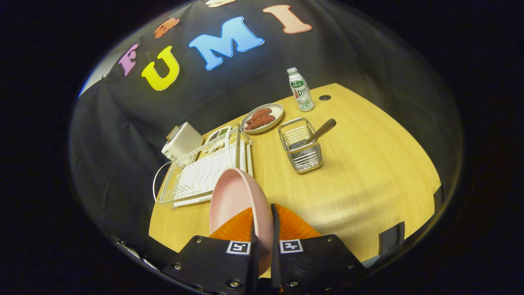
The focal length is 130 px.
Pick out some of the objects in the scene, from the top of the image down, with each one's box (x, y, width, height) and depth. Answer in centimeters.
- white bottle: [287, 67, 27, 44]; 41.6 cm
- white plate: [240, 103, 44, 31]; 57.6 cm
- metal wire basket: [278, 118, 44, 56]; 38.7 cm
- white toaster: [162, 122, 42, 43]; 60.0 cm
- white dish rack: [153, 124, 100, 85]; 50.0 cm

